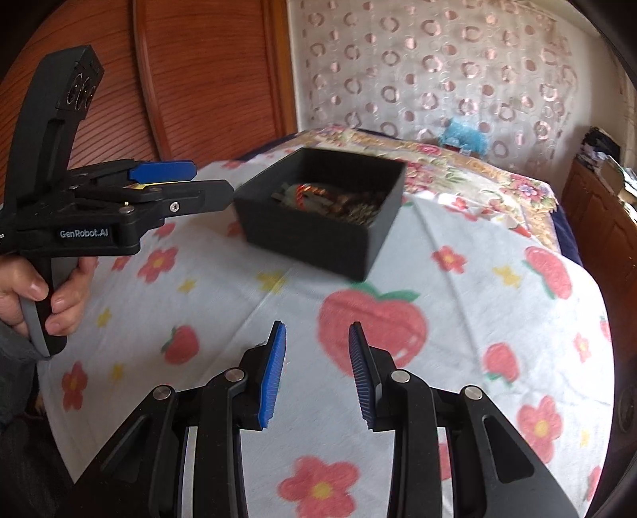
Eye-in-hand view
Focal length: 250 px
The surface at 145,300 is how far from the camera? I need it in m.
0.195
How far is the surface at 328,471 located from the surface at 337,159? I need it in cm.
28.3
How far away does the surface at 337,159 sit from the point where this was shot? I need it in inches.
10.1
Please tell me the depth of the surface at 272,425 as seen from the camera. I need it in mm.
123
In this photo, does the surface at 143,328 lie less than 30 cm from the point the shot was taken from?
yes
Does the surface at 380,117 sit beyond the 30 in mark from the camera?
yes
